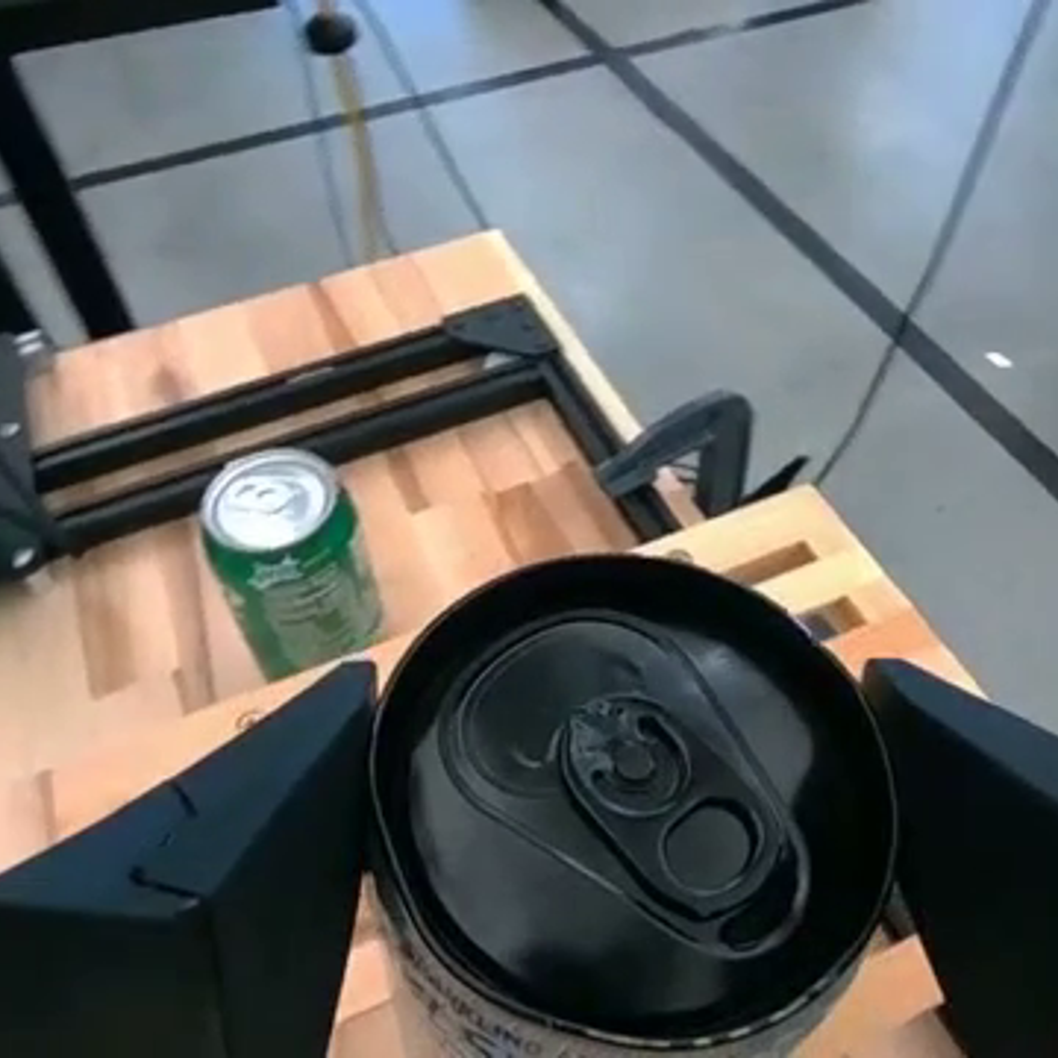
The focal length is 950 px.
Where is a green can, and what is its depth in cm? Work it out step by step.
Location: (280, 530)
Opposite edges: (223, 581), (361, 532)
Size in pixels = sqrt((361 - 223)^2 + (581 - 532)^2) = 146 px
Physical size ≈ 6.0 cm
Depth = focal length * physical size / size in pixels = 950 * 6.0 / 146 = 39.0 cm
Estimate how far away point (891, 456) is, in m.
1.711
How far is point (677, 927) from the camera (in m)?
0.090
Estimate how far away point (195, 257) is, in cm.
212.0
